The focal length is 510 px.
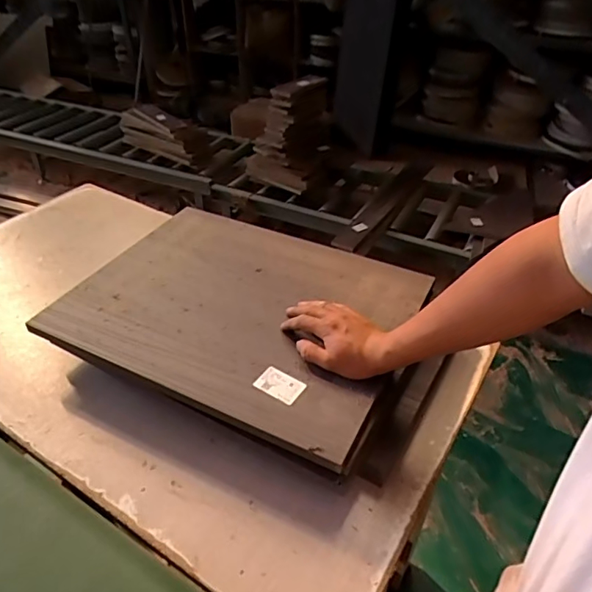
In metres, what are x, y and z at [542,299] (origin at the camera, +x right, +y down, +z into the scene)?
(0.234, 0.003, 0.479)

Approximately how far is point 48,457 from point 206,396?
23.6 centimetres

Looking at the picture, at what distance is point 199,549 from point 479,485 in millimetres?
1166

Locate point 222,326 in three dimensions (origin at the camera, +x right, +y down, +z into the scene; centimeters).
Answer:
(-10.9, 4.5, 74.4)

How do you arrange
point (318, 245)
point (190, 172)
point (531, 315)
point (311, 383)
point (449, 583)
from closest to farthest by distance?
point (531, 315) < point (311, 383) < point (318, 245) < point (449, 583) < point (190, 172)

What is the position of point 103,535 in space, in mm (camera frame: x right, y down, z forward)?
(-219, 272, 574)

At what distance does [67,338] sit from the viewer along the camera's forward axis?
2.358 feet

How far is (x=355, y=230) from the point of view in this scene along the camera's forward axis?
2080 mm

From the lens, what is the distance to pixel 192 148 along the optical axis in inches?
105.90

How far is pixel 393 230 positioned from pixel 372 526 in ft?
5.423

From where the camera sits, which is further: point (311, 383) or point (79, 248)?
point (79, 248)

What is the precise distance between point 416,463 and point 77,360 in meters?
0.525

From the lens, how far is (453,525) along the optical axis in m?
1.417

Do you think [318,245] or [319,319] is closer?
[319,319]

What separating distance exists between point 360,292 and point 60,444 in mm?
486

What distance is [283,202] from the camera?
92.64 inches

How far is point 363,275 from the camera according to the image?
84.6cm

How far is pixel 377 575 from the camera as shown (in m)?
0.561

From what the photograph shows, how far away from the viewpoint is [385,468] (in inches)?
25.84

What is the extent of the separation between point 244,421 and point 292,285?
0.276 meters

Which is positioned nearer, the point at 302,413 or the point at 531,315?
the point at 531,315

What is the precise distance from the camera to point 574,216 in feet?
1.280

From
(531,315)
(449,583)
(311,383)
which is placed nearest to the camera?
(531,315)
